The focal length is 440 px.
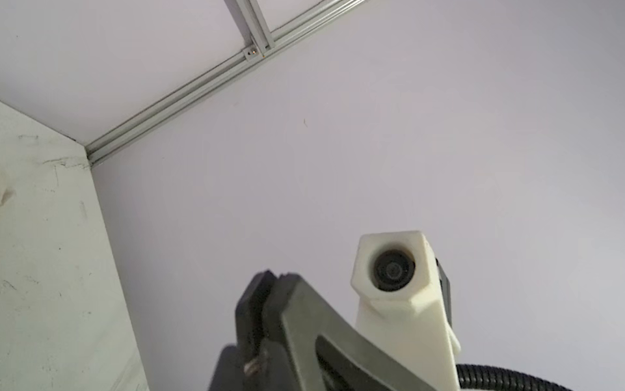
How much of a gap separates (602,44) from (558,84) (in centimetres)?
8.9

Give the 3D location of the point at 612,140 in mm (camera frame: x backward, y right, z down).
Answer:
(-697, 430, -82)

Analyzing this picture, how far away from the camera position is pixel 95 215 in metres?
0.702

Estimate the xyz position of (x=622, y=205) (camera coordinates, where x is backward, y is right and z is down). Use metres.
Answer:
(-0.681, 0.423, 0.005)

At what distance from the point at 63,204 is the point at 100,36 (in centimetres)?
24.4

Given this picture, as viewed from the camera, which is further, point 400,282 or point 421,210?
point 421,210

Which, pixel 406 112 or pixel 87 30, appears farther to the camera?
pixel 406 112

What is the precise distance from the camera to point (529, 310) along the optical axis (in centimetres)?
67.7

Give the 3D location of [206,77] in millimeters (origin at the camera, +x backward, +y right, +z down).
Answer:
(-798, -205, -211)

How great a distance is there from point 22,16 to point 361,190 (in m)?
0.549

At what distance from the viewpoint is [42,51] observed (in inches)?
22.17

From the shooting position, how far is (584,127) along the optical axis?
705 mm

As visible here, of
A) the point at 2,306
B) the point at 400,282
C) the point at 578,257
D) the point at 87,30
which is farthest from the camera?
the point at 578,257

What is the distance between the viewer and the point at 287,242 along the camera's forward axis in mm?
743

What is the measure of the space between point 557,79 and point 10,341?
0.808 metres

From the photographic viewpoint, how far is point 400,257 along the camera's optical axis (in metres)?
0.221

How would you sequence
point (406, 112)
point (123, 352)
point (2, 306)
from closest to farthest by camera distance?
point (2, 306)
point (123, 352)
point (406, 112)

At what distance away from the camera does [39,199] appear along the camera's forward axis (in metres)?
0.575

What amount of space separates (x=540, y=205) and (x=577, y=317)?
142 millimetres

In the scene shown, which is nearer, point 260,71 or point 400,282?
point 400,282

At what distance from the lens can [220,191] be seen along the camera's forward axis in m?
0.775

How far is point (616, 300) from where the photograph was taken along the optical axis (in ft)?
2.182

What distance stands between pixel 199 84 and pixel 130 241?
298mm
